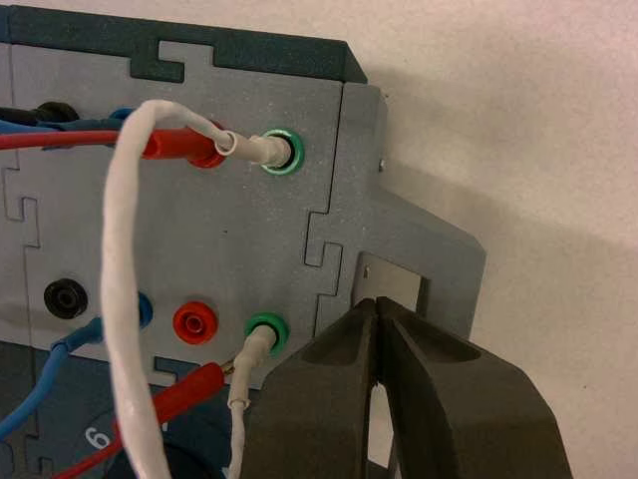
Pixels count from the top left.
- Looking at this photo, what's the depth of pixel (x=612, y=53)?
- about 14 cm
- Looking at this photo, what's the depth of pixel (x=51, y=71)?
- about 12 cm
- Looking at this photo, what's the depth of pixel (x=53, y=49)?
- about 12 cm
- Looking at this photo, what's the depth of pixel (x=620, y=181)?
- about 14 cm
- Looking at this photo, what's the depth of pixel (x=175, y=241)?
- about 13 cm
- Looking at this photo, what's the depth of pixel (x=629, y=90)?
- about 14 cm
